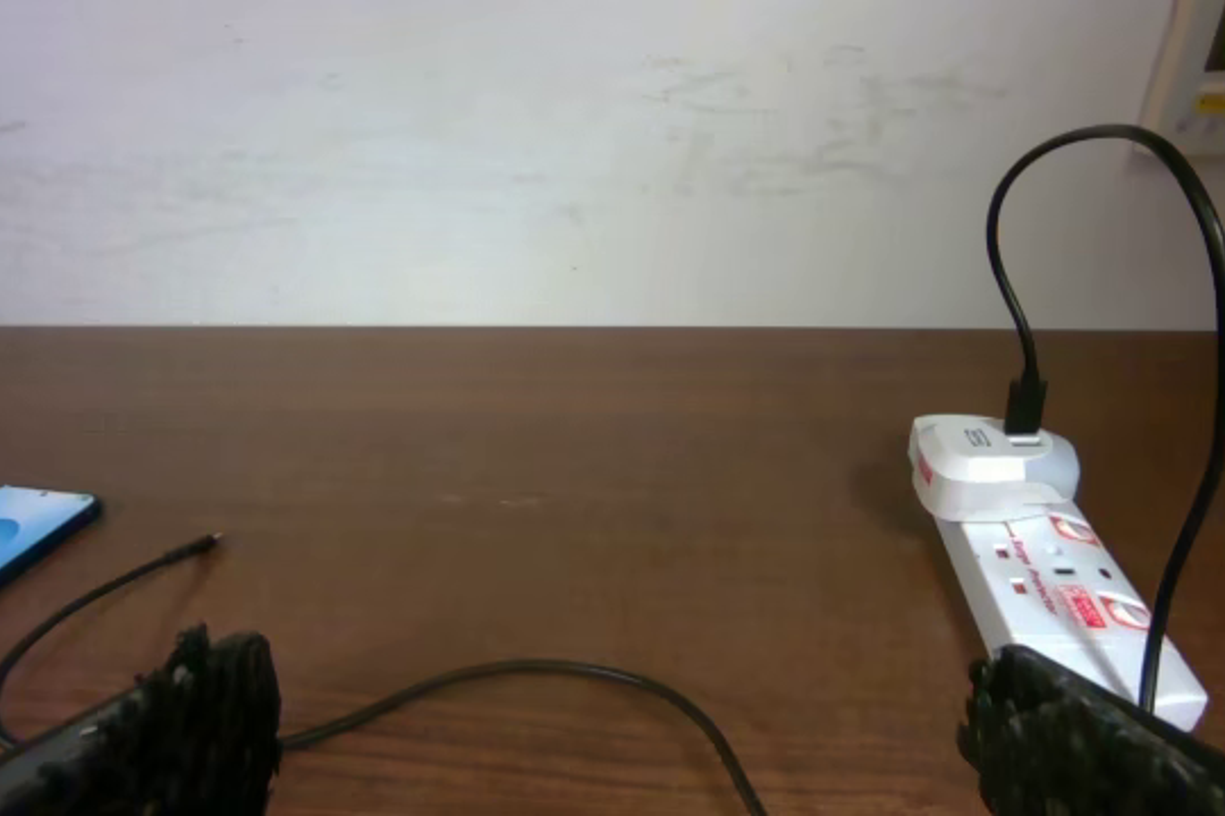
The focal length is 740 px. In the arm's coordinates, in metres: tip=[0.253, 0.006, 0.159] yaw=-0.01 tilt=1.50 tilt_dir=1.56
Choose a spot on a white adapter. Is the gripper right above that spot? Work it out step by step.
White adapter: pixel (1058, 604)
Spot straight below the gripper: below the picture
Offset right in the picture ≈ 0.168 m
Offset up in the picture ≈ 0.161 m
Picture right, in the arm's axes = (cos(yaw), sin(yaw)) = (cos(-0.01), sin(-0.01)) = (1.000, -0.010)
Picture up, in the arm's axes = (-sin(yaw), cos(yaw)) = (0.010, 1.000)
Move = offset right × picture right + offset up × picture up = 0.168 × (1.000, -0.010) + 0.161 × (0.010, 1.000) = (0.170, 0.159) m
New position = tip + move = (0.253, 0.006) + (0.170, 0.159) = (0.423, 0.165) m
Length of the move = √(0.170² + 0.159²) = 0.233 m
Lined up (within 0.02 m)? 0.233 ≥ 0.02, so no
